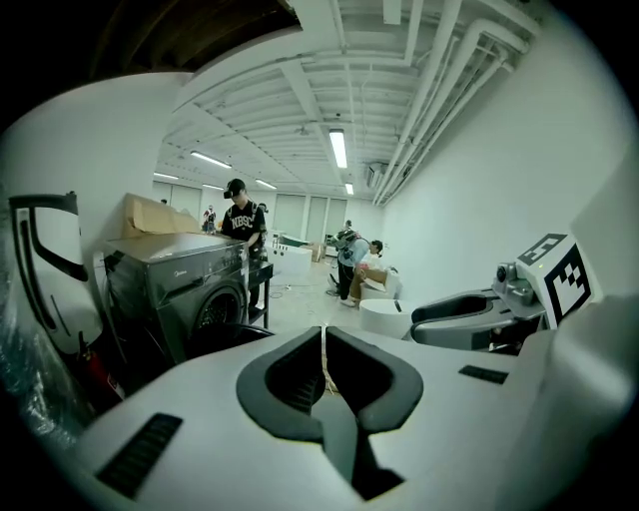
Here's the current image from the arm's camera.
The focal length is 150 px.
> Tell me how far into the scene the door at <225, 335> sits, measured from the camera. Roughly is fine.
From the viewpoint of this photo, the door at <225, 335> is 37 centimetres away.
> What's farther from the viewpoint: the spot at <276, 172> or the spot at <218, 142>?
Comparing the spot at <276, 172> with the spot at <218, 142>, the object at greater depth is the spot at <276, 172>.
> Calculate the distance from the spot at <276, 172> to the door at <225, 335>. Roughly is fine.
In the real scene, the spot at <276, 172> and the door at <225, 335> are separated by 505 centimetres, point to point.
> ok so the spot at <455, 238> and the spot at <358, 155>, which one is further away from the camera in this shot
Between the spot at <455, 238> and the spot at <358, 155>, the more distant from the lens is the spot at <358, 155>.
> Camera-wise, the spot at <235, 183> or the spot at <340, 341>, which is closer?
The nearer to the camera, of the spot at <235, 183> and the spot at <340, 341>, is the spot at <340, 341>.
